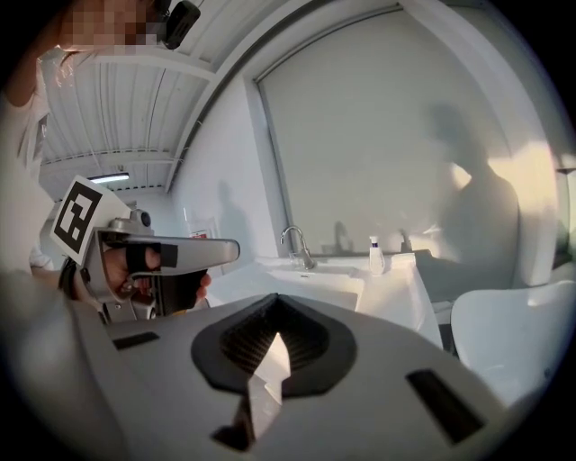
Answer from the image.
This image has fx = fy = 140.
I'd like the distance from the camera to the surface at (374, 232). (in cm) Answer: Approximately 64.9cm.
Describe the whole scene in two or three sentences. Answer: It's a bright room with white walls, a ribbed white ceiling and a large pale window or panel with shadows cast on it. A white sink with a faucet and a pump bottle sits in the middle, with a white chair to the right. A person on the left holds a gripper device with a black and white square marker, and part of a gripper fills the bottom of the view.
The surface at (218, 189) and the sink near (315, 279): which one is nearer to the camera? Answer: The sink near (315, 279) is closest.
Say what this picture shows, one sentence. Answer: A fisheye view over a gripper toward a white sink with a curved metal faucet, with a person holding another gripper device on the left.
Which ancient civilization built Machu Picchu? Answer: Machu Picchu was built by the Inca in the 15th century.
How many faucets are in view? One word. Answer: One
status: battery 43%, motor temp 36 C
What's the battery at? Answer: 43%
